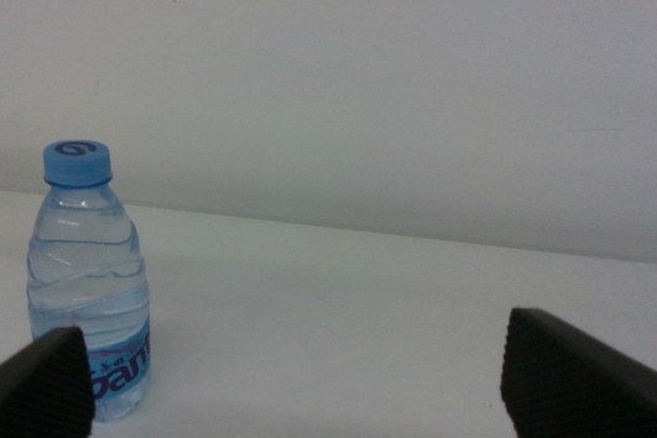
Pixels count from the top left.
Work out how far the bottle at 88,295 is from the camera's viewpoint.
The bottle at 88,295 sits about 29.2 centimetres away.
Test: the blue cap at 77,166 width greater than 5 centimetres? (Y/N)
N
